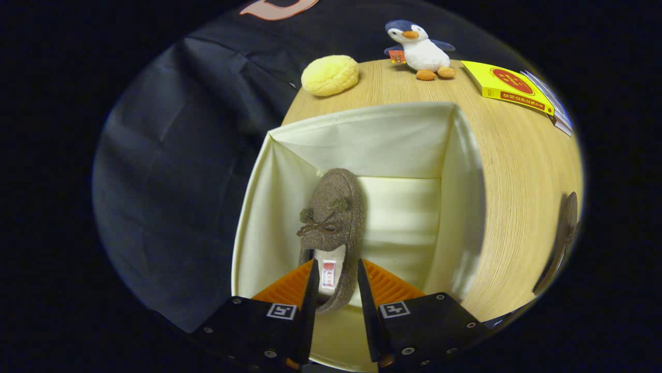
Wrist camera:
**Question:** How far into the scene is the point at (418, 237), counting from the camera?
**Answer:** Estimated at 21.0 cm.

**Question:** Depth of the yellow bun-shaped plush located at (329, 74) from the viewer?
**Answer:** About 30.3 cm from the camera.

**Question:** What depth does the camera see the cream fabric storage box located at (362, 140) at?
**Answer:** 15.8 cm or so.

**Question:** Depth-wise, which is further back, the point at (272, 73) or the point at (429, 237)?
**Answer:** I think the point at (272, 73).

